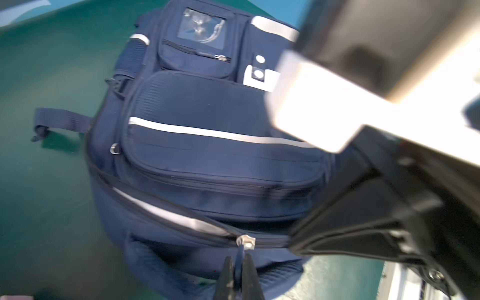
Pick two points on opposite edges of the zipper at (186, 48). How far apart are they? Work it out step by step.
Physical span ~ 9.9 cm
Edge pixels: (162, 42), (230, 60)
Apparent span = sqrt((230 - 162)**2 + (60 - 42)**2) = 70 px
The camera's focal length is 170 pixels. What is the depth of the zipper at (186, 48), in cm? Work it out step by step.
Distance = focal length * physical span / apparent span = 170 * 9.9 / 70 = 24.0 cm
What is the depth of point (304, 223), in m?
0.118
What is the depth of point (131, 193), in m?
0.138
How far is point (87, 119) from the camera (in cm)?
20.7
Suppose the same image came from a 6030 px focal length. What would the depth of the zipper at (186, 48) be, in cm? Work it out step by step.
Distance = focal length * physical span / apparent span = 6030 * 9.9 / 70 = 852.8 cm
